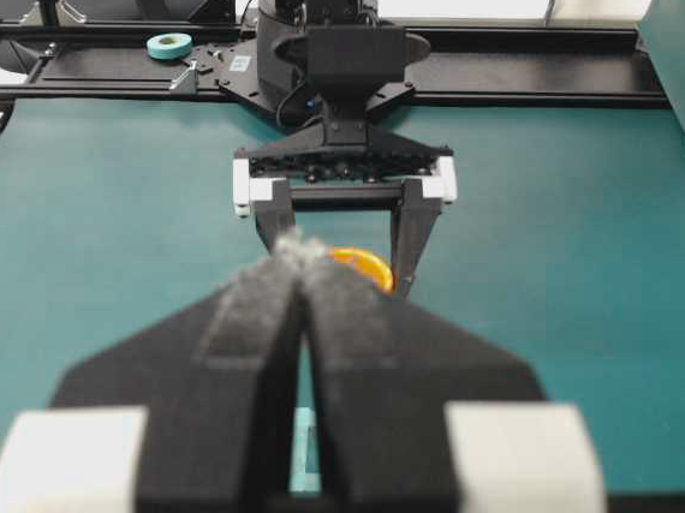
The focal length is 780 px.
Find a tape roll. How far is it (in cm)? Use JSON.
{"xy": [170, 45], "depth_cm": 95.5}
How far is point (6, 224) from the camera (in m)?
0.658
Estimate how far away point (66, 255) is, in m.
0.621
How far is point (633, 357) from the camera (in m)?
0.532
